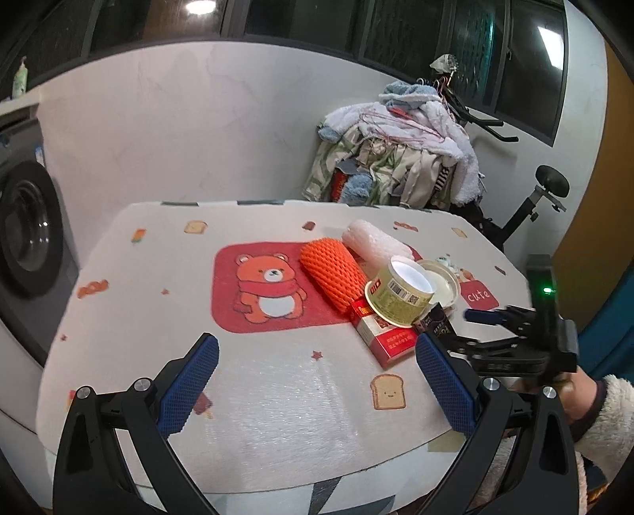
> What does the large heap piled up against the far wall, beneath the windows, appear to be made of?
Fabric, such as clothing
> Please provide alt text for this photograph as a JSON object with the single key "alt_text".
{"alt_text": "Two gripper jaws in front of a table with a bear-print cover, holding a small cluster of packaging and rolls, while a person's hand holds a black device at the right."}
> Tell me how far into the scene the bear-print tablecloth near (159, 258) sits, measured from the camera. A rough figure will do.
335 millimetres.
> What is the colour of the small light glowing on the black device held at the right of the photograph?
The small light is green.
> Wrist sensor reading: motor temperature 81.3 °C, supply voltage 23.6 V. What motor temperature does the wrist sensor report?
The reported motor temperature is 81.3 °C.
